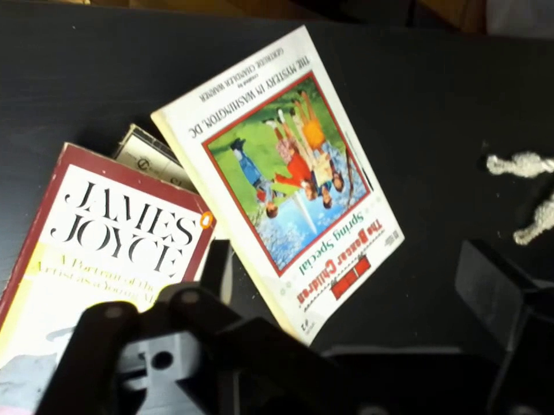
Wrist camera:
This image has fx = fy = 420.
The span of the book near x=258, y=133 along its longest direction is 0.194 meters.
